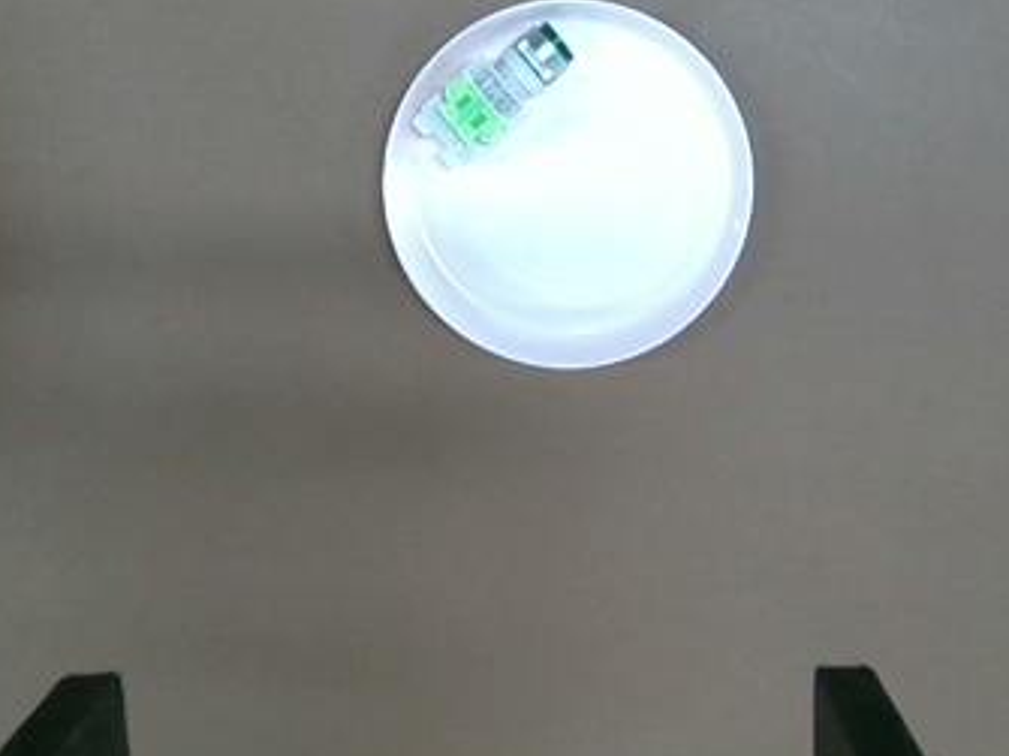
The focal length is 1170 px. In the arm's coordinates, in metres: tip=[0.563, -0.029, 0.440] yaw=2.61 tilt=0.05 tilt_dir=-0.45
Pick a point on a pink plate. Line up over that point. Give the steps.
Pink plate: at (618, 281)
Where the gripper would land: (563, 279)
Gap right in the image: about 0.029 m
Gap up in the image: about -0.002 m
Image right, in the arm's axes = (cos(yaw), sin(yaw)) = (cos(2.61), sin(2.61)) = (-0.862, 0.507)
Image up, in the arm's axes = (-sin(yaw), cos(yaw)) = (-0.507, -0.862)
Move = gap right * image right + gap up * image up = 0.029 * (-0.862, 0.507) + (-0.002) * (-0.507, -0.862) = (-0.024, 0.016) m
Target = tip + move = (0.563, -0.029) + (-0.024, 0.016) = (0.539, -0.013) m
Length of the move = sqrt((-0.024)^2 + 0.016^2) = 0.029 m
Lined up before the move (within 0.02 m)? 0.029 >= 0.02, so no
